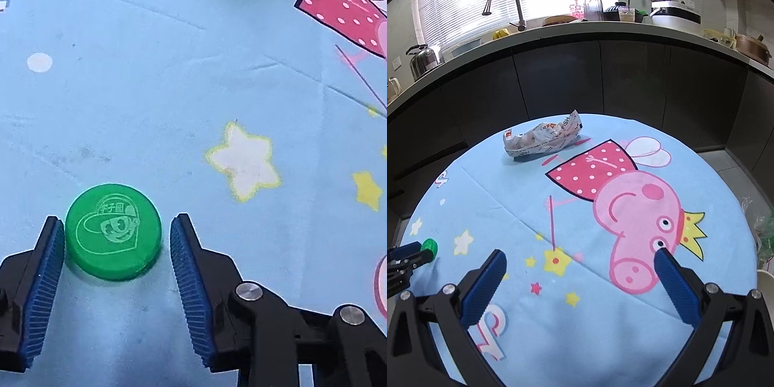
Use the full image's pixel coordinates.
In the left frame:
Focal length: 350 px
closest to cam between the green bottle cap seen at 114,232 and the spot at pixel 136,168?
green bottle cap seen at 114,232
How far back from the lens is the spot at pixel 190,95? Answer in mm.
172
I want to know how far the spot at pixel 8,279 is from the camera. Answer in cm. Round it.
8
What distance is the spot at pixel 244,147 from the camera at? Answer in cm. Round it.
17
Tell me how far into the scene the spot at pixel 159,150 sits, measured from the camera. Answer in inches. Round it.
6
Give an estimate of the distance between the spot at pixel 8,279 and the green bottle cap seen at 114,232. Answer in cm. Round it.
5
